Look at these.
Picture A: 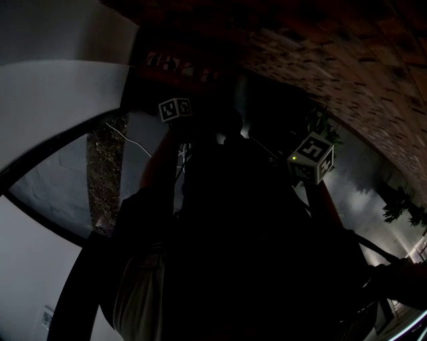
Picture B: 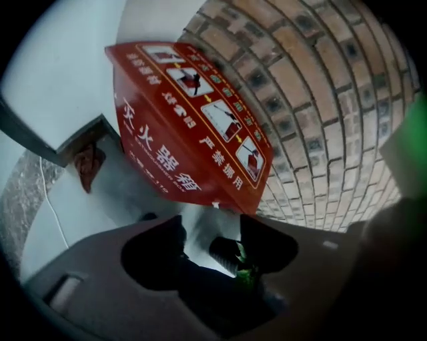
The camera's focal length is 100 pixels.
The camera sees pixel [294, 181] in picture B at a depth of 0.324 m.
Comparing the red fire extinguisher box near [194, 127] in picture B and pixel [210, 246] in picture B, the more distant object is pixel [210, 246] in picture B.
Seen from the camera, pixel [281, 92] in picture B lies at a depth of 0.174 m.
